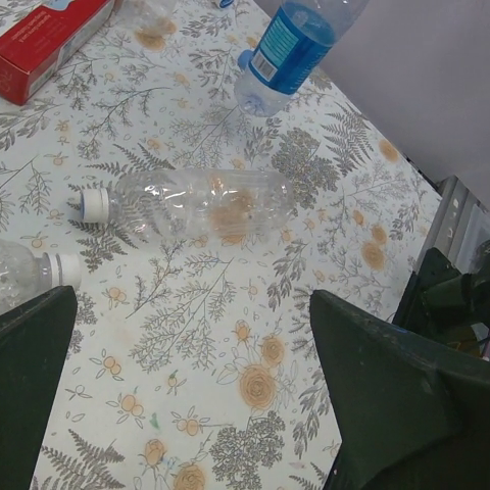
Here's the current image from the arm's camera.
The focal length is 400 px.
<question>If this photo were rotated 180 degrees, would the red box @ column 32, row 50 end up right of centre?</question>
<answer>Yes.</answer>
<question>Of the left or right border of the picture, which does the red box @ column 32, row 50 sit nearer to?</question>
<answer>Left.</answer>
